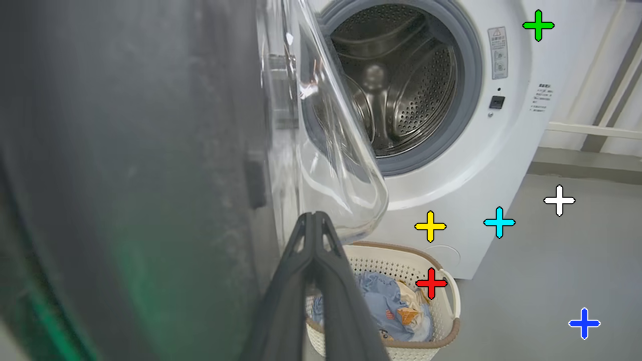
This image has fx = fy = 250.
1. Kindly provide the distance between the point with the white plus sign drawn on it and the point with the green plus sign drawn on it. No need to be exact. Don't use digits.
ninety-eight centimetres
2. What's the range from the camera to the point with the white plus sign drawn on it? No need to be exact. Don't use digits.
ninety-nine centimetres
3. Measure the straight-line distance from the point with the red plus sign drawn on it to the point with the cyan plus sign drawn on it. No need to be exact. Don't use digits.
nineteen centimetres
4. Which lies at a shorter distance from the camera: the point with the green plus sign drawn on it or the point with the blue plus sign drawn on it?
the point with the green plus sign drawn on it
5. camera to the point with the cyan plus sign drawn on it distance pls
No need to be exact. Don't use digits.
fifty-two centimetres
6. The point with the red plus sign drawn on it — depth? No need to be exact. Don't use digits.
fifty-two centimetres
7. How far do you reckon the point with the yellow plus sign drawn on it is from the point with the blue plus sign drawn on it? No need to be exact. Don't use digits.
forty-three centimetres
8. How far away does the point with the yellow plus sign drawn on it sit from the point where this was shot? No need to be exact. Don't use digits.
fifty-five centimetres
